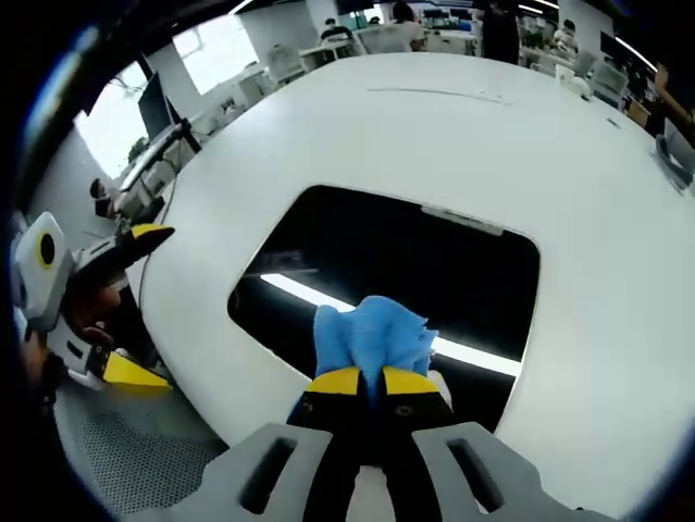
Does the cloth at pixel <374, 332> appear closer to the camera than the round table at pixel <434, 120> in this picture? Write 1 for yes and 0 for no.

1

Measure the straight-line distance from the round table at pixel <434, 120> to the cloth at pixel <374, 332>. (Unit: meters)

0.301

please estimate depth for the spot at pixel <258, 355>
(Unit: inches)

6.1

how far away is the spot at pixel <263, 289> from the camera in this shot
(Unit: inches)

7.1

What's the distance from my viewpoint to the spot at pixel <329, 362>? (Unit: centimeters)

11.4

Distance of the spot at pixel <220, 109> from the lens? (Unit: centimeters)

331.6

